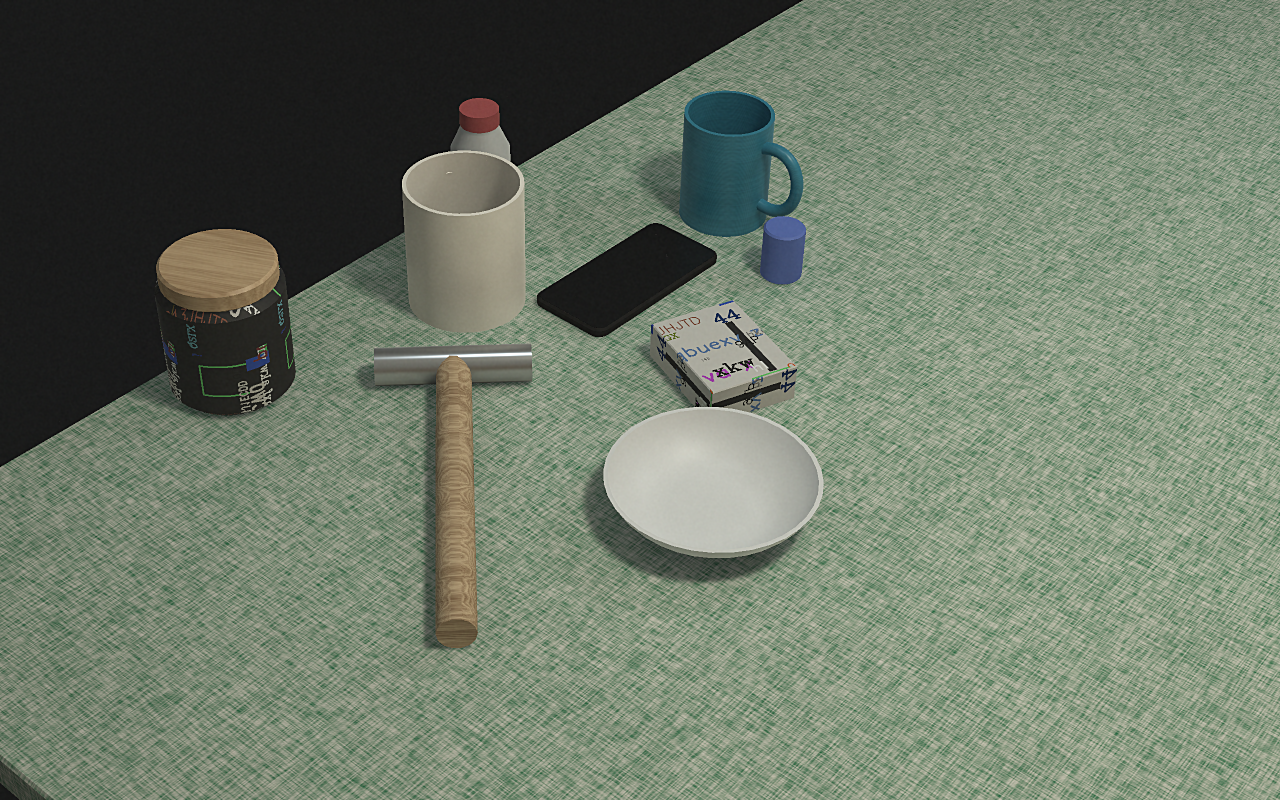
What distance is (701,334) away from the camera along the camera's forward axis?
51.08 inches

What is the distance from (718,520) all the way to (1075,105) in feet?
2.146

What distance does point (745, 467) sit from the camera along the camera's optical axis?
1.221 meters

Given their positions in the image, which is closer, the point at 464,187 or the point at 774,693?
the point at 774,693

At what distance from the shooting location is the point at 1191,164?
155.5 centimetres

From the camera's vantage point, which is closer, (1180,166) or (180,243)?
(180,243)

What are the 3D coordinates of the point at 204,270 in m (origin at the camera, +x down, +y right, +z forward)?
(-0.086, -0.290, 1.212)

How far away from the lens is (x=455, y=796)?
1008 mm

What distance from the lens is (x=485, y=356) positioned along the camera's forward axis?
127.7 cm

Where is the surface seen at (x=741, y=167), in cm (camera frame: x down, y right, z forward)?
(-18.0, 7.8, 140.9)

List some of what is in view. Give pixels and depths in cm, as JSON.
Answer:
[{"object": "mug", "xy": [465, 250], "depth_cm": 129.4}]

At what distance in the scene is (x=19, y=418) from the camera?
7.640 feet

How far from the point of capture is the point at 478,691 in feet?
3.506

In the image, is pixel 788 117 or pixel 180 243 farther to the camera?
pixel 788 117

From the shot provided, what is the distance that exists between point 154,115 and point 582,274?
173.9 centimetres

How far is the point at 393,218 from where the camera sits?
2712mm

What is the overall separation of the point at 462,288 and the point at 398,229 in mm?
1405

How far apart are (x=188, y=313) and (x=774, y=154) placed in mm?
468
